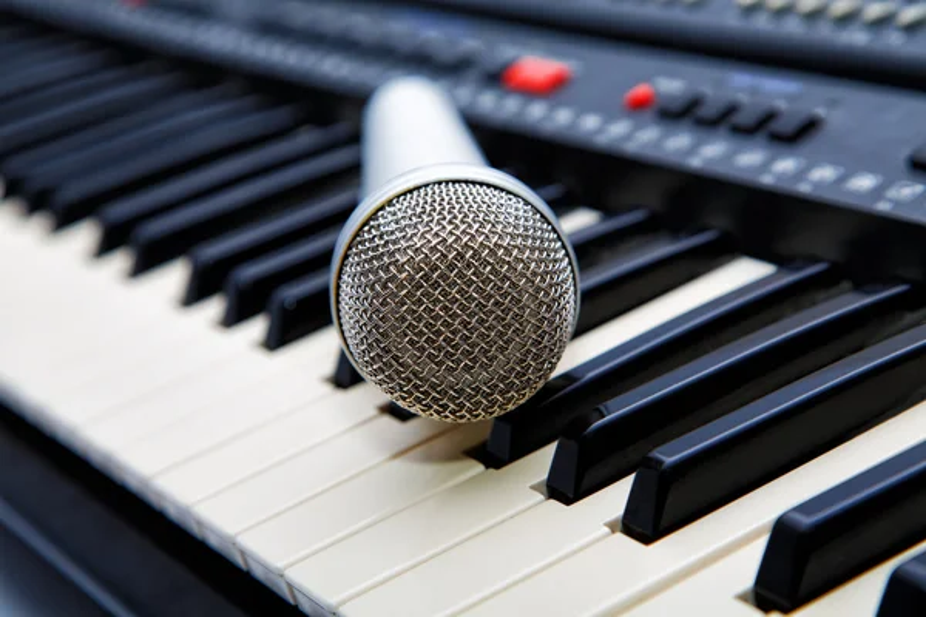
[request] Work out how far point x=757, y=178 is from the camera's viewpoint.
a: 26 cm
b: 44 cm
c: 74 cm
[reply] b
[request] Determine the distance from point x=757, y=178 to point x=344, y=431.
a: 21 cm
b: 11 cm
[reply] b
[request] Out of point x=344, y=431 and the microphone at x=449, y=266, which one is the farther away?
a: point x=344, y=431
b: the microphone at x=449, y=266
[reply] a
[request] How much extra depth does point x=619, y=178 have over point x=710, y=387?
a: 5 cm
b: 10 cm
[reply] b
[request] Guess how far the white key at x=307, y=475 is from the lens.
a: 194 cm
b: 425 cm
c: 41 cm
d: 89 cm
[reply] c
[request] Can you measure the white key at x=307, y=475 to the microphone at x=449, y=266?
a: 5 cm
b: 10 cm
c: 7 cm
[reply] c
[request] i need the depth for the black key at x=713, y=387
a: 39 cm
b: 21 cm
c: 134 cm
d: 72 cm
[reply] a
